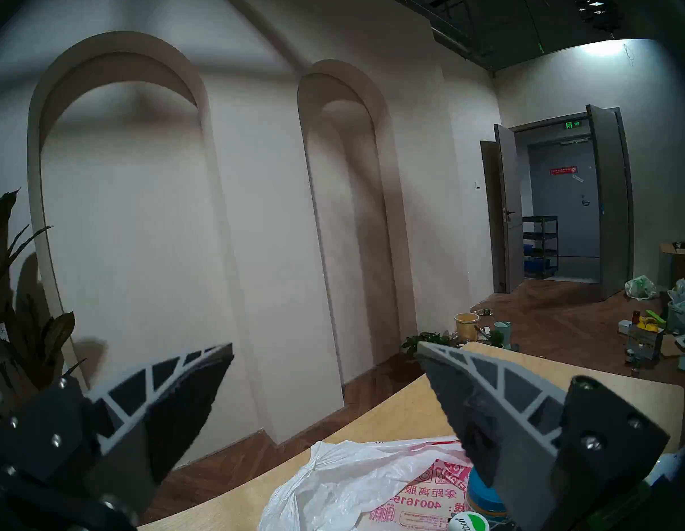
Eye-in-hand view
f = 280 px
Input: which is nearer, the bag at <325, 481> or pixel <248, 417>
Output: the bag at <325, 481>
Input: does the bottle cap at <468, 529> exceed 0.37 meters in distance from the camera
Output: no
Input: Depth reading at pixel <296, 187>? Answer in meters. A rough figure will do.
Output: 1.5 meters
